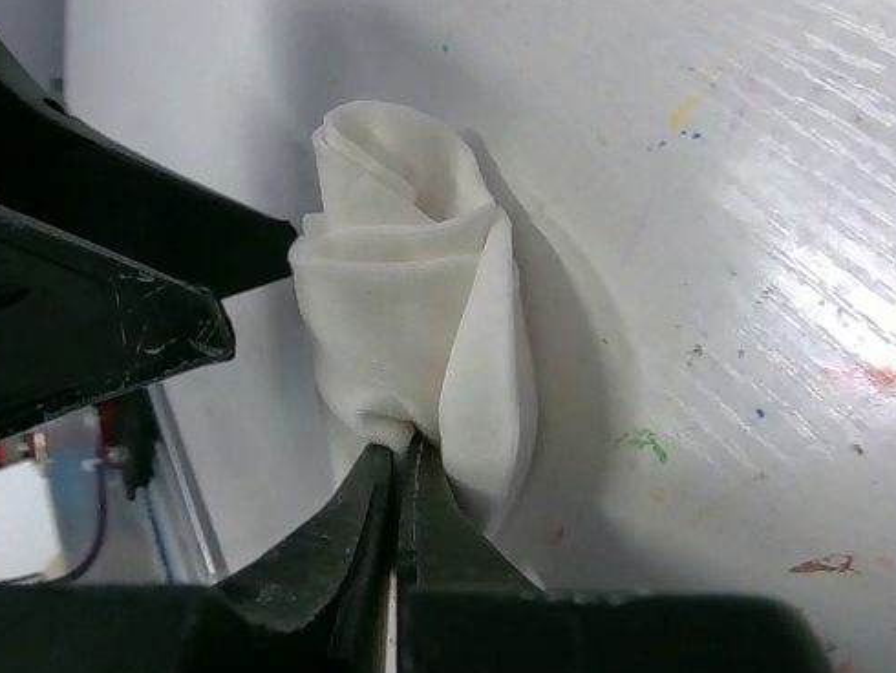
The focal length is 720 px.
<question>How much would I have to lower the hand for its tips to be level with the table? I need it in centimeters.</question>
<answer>about 1.6 centimetres</answer>
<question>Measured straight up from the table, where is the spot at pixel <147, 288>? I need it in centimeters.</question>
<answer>about 6.2 centimetres</answer>
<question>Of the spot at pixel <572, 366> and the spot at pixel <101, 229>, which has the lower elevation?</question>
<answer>the spot at pixel <572, 366></answer>
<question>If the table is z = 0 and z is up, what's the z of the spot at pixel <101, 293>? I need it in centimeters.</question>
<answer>about 6.9 centimetres</answer>
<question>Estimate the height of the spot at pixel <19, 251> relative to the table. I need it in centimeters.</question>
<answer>about 8.1 centimetres</answer>
